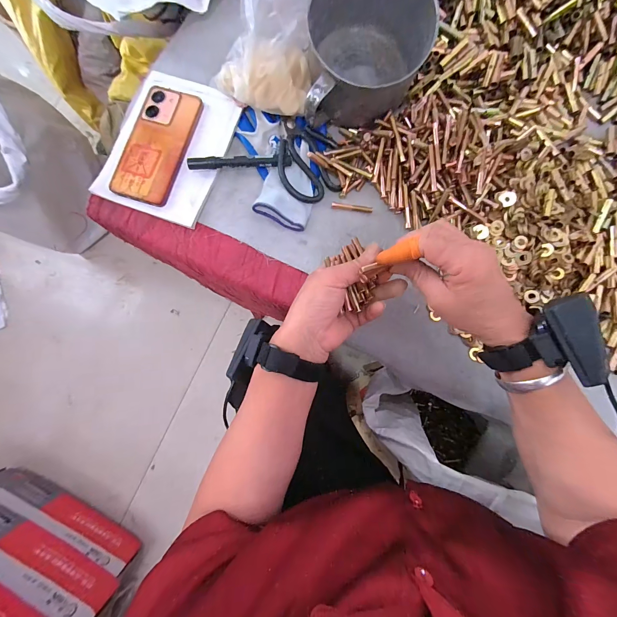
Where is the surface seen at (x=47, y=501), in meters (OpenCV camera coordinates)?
(-0.584, 0.433, 0.661)

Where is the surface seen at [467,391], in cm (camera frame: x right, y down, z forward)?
(20.8, 10.9, 38.5)

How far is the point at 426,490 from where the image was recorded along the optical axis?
1.037 feet

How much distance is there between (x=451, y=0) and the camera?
0.395m

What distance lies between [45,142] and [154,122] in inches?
15.32

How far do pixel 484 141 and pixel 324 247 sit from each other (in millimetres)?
249

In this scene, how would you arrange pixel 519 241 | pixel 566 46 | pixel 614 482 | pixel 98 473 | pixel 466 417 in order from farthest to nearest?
pixel 98 473
pixel 466 417
pixel 566 46
pixel 519 241
pixel 614 482

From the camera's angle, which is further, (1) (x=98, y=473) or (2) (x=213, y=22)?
(1) (x=98, y=473)

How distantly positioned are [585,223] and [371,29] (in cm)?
38.3

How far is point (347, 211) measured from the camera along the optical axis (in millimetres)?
404

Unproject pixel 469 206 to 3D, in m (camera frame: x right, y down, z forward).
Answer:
(0.209, -0.133, 0.383)

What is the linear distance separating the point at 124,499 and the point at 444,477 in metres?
0.753

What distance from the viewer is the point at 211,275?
15.67 inches

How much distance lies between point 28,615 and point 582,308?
81.4 centimetres

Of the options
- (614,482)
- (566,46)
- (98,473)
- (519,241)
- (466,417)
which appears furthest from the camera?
(98,473)

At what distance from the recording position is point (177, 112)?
0.400 m

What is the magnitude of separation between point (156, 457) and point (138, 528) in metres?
0.155

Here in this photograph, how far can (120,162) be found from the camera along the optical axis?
38.9cm

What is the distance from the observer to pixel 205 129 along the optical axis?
402mm

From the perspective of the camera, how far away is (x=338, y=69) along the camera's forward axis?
41.0cm

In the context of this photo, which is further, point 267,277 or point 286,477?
point 267,277

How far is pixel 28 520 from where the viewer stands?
575mm
